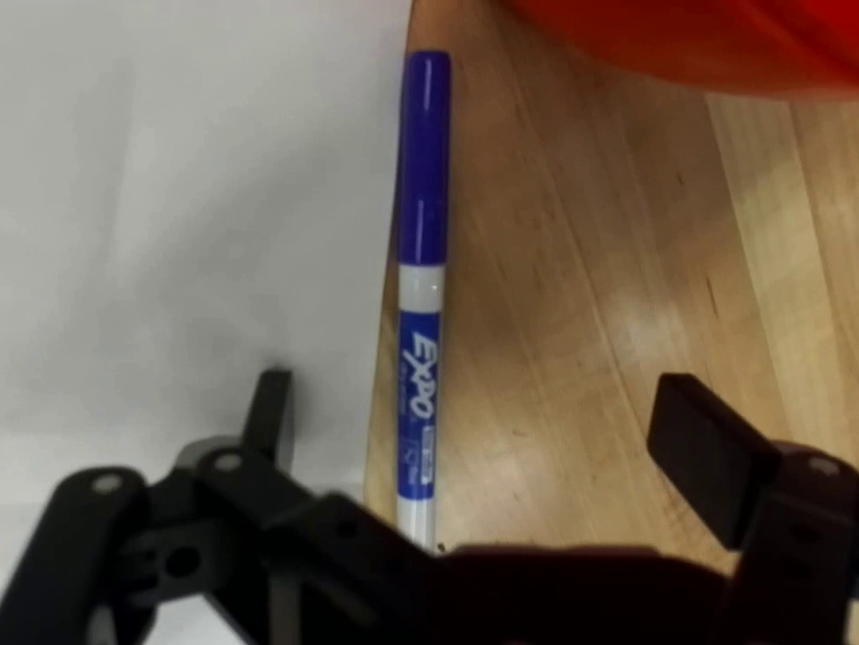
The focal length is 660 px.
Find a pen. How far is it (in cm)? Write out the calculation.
Position in the image: (424, 141)
Edge pixels: (399, 299), (442, 300)
Span in pixels = sqrt((442 - 399)**2 + (300 - 299)**2) = 43 px
Real span ~ 1.0 cm
Distance from the camera = focal length * real span / span in pixels = 660 * 1.0 / 43 = 15.3 cm
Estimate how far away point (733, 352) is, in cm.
20.2
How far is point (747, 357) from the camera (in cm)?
20.5
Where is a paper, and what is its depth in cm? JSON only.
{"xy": [90, 171], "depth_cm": 13.7}
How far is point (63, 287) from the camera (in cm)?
14.1
